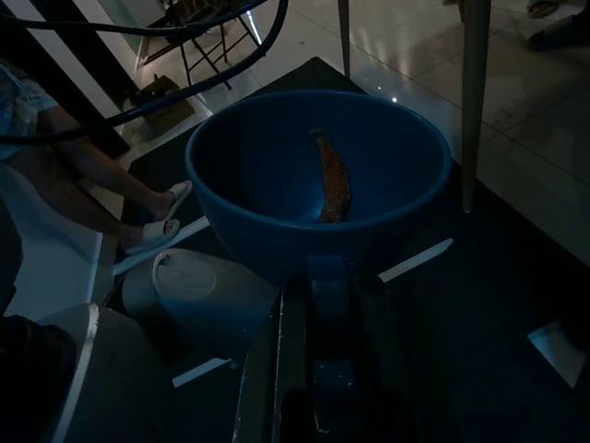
Prompt: What distance is pixel [397, 255] from the camera at, in cm?
Response: 13.1 cm

Prompt: What's the as-the-crow-flies distance from pixel [528, 335] to pixel [262, 334], in cm?
Response: 84.1 cm

Prompt: From the camera, how far is pixel [507, 134], in cm?
Response: 108.0 cm

Prompt: What is the distance between the camera and pixel [528, 335], in cm?
Response: 73.9 cm

